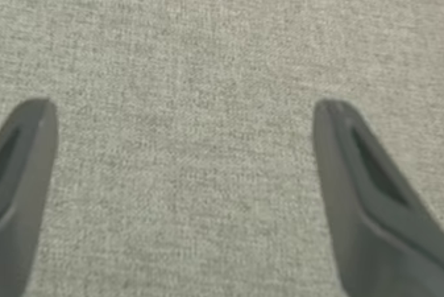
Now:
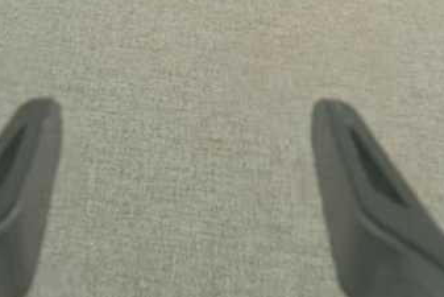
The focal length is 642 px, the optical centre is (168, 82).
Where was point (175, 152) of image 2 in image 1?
[29, 16]
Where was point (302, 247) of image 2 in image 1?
[181, 143]
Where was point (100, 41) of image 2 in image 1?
out of view
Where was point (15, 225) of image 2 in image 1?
on the gripper
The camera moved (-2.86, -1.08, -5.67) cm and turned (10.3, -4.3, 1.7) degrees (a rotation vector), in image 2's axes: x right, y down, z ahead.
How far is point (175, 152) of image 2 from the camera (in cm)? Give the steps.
Match in image 1: (29, 16)
Lens distortion: small
Without the rotation = (29, 16) rotated by (-10.3, 4.3, -1.7) degrees = (79, 135)
Parallax in x = 79 - 175 = -96 px
Pixels from centre = 79 - 168 = -89 px
Depth = (focal length · move right - pixels from centre · move ahead) / parallax = (642 · (-2.86) - (-89) · (-5.67)) / (-96) = (-1836.12 - 504.63) / (-96) = -2340.75 / (-96) = 24.4 cm
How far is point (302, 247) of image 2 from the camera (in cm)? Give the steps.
Match in image 1: (181, 143)
Lens distortion: small
Without the rotation = (181, 143) rotated by (-10.3, 4.3, -1.7) degrees = (234, 262)
Parallax in x = 234 - 302 = -68 px
Pixels from centre = 234 - 168 = 66 px
Depth = (focal length · move right - pixels from centre · move ahead) / parallax = (642 · (-2.86) - 66 · (-5.67)) / (-68) = (-1836.12 - (-374.22)) / (-68) = -1461.9 / (-68) = 21.5 cm
